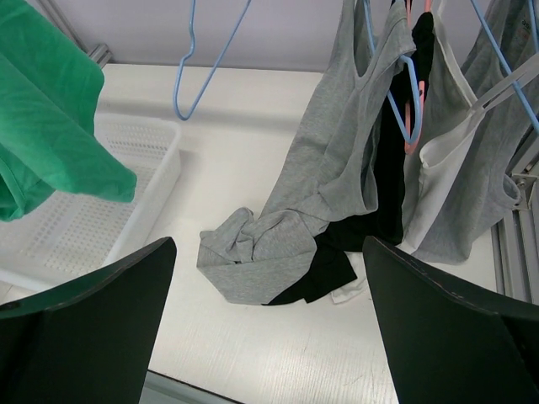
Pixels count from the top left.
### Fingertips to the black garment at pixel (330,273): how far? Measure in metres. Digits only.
0.38

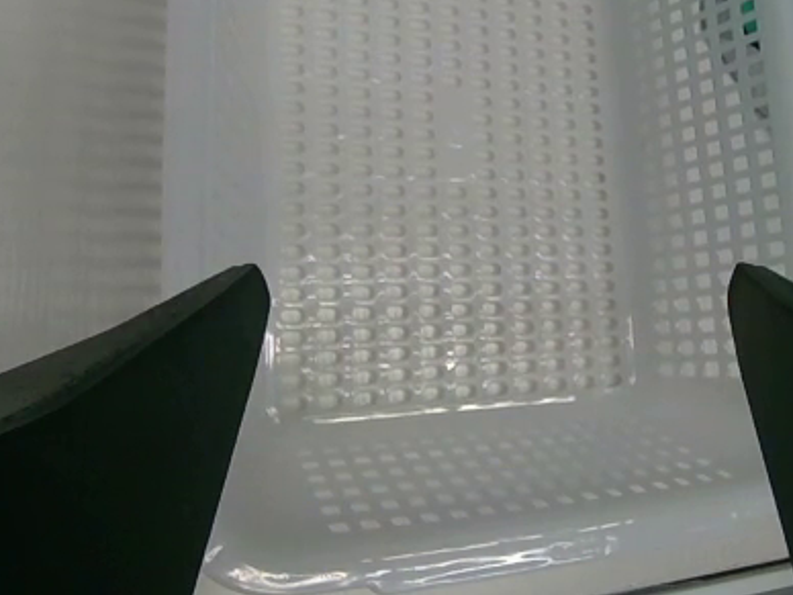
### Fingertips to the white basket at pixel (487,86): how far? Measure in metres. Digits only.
0.27

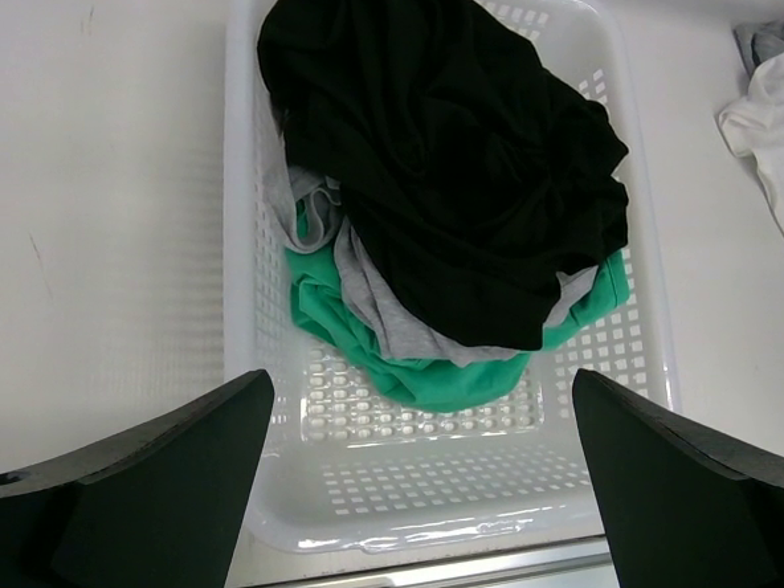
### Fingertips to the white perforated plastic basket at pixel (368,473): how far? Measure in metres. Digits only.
0.20

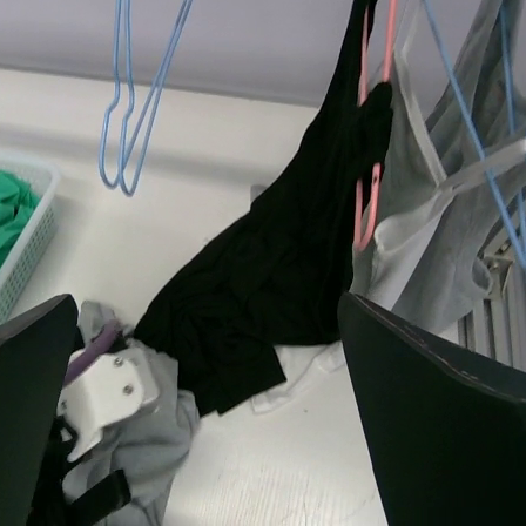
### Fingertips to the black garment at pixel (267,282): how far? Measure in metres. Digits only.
0.43

